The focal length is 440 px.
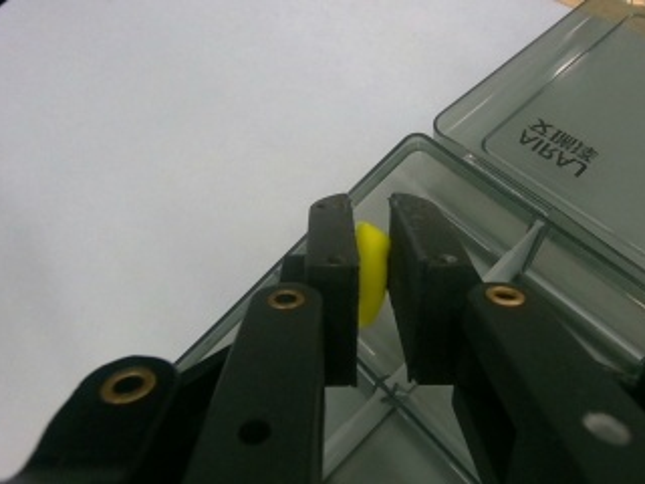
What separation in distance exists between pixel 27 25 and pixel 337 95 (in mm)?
245

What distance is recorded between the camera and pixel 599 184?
0.529 ft

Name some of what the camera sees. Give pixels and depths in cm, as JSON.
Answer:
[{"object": "open lid", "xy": [617, 132], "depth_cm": 16.7}]

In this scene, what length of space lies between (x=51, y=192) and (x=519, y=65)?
0.239 m

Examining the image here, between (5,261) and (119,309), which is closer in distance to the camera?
(119,309)

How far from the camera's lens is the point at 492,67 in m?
0.193

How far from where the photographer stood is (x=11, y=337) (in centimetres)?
20.5

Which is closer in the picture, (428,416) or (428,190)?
(428,416)

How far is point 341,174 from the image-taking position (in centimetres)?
19.3

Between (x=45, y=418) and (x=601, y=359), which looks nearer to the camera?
(x=601, y=359)

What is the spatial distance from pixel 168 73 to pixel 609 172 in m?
0.225

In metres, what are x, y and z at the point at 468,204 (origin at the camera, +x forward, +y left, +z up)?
(0.170, -0.057, 0.015)

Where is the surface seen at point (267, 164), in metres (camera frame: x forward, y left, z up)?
(0.206, 0.026, 0.036)

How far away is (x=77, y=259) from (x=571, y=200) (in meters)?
0.216

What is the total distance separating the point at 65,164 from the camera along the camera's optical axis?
0.241 meters

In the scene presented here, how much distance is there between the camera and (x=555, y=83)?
18.0 cm

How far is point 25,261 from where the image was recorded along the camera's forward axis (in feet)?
0.727

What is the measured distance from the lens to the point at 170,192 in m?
0.214
